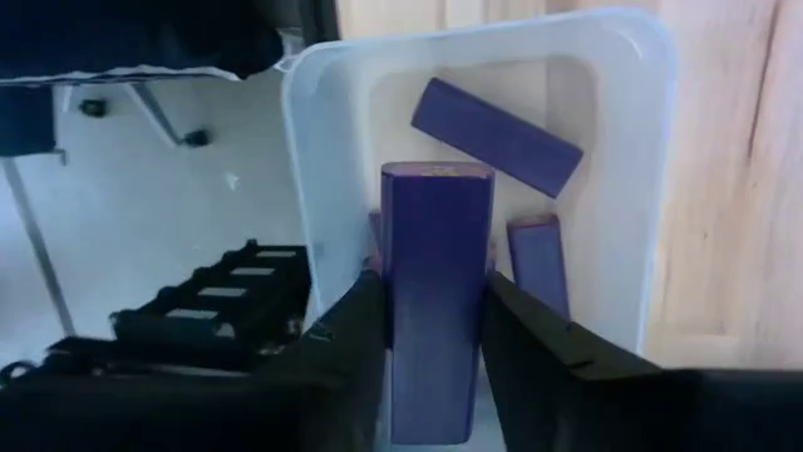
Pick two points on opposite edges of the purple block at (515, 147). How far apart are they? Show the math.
Real size ≈ 7.5 cm
Opposite edges: (421, 99), (570, 175)
Size in the image = √((570 − 421)² + (175 − 99)²) = 167 px
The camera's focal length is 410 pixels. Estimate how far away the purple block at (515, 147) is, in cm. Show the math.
Depth = focal length × real size ÷ size in the image = 410 × 7.5 ÷ 167 = 18.4 cm
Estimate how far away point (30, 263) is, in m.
1.616
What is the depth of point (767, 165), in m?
0.172
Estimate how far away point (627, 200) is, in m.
0.192
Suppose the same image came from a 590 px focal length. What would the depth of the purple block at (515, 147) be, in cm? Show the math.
Depth = focal length × real size ÷ size in the image = 590 × 7.5 ÷ 167 = 26.5 cm
